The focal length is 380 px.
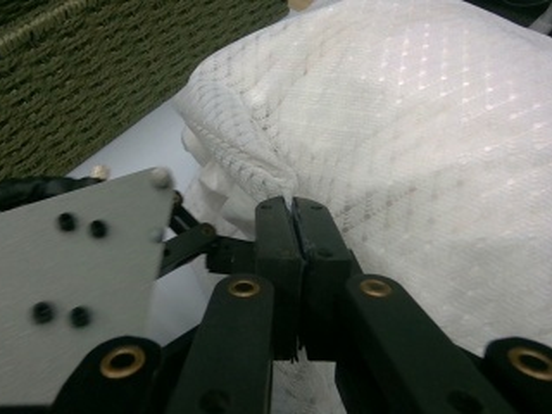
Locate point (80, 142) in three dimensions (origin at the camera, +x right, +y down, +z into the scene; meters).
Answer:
(-0.167, -0.055, 0.310)

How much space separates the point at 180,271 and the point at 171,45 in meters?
0.204

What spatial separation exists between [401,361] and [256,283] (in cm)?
3.0

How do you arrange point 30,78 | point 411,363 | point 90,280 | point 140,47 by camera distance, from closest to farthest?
point 411,363 < point 90,280 < point 30,78 < point 140,47

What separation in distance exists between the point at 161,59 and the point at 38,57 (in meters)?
0.106

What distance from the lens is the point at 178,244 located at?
164 mm

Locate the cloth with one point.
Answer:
[442, 130]

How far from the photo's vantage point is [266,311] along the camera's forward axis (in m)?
0.066

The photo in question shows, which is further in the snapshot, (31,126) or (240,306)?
(31,126)

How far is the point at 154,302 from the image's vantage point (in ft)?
0.831

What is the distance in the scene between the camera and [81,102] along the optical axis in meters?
0.292

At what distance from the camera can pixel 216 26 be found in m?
0.358

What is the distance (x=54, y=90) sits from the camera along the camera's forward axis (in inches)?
10.61

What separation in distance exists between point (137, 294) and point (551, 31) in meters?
1.884

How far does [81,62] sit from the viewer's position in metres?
0.275

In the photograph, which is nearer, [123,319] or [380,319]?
[380,319]

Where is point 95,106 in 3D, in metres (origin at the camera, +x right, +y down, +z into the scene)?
(-0.150, -0.084, 0.304)

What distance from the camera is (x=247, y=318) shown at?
6.4 cm
